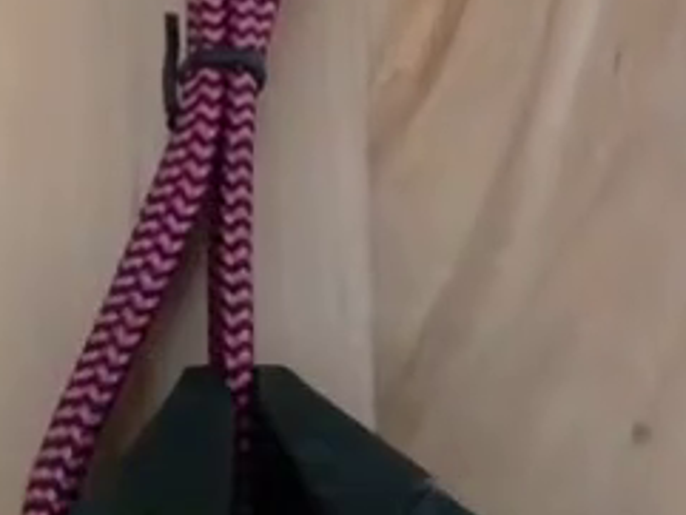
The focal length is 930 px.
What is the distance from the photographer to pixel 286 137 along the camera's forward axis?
11.6cm

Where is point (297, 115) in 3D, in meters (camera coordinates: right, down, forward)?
(-0.006, -0.018, 0.116)

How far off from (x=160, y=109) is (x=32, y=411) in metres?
0.041

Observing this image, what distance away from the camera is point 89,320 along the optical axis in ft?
0.357

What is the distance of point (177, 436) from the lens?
0.274ft

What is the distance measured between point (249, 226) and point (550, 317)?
0.120ft

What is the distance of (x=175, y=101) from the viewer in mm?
115

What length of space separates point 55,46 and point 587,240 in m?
0.070

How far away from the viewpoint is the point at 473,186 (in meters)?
0.117

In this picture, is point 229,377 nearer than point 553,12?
Yes

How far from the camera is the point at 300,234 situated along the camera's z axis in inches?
4.47

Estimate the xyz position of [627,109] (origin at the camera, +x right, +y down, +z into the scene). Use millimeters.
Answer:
(34, -18, 120)

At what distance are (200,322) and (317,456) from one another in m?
0.033

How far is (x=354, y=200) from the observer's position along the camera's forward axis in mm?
115

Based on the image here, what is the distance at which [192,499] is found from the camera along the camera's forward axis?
0.233ft

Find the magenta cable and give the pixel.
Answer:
(206, 155)
